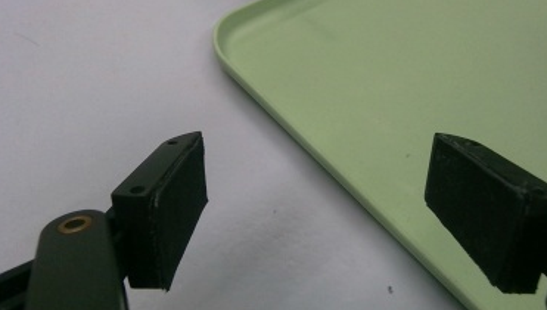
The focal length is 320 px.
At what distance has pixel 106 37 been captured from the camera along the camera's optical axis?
208mm

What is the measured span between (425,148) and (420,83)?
0.05 metres

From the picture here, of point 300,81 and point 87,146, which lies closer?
point 87,146

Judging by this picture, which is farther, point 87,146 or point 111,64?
point 111,64

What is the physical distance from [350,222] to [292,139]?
0.05 metres

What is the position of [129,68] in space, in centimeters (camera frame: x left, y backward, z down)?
(8.8, -19.7, -5.3)

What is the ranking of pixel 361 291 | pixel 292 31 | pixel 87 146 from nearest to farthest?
pixel 361 291 → pixel 87 146 → pixel 292 31

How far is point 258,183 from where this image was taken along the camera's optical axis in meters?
0.17

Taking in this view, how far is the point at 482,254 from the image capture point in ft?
0.25

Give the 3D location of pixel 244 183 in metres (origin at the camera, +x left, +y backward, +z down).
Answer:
(0.015, -0.164, 0.015)

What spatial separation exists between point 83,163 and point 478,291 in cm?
19.8

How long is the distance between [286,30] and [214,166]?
4.37 inches

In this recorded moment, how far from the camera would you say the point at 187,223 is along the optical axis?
86mm

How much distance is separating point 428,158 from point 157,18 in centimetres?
19.8

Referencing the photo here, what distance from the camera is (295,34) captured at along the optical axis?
216 millimetres

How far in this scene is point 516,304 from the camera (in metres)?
0.14

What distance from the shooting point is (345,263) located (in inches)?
5.83

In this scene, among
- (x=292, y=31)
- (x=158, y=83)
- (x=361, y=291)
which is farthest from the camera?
(x=292, y=31)

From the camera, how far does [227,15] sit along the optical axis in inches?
8.03

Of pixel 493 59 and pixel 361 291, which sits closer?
pixel 361 291

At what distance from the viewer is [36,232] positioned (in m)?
0.15

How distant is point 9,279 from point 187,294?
0.09 metres

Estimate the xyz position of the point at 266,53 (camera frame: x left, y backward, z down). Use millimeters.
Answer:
(5, -204, -65)
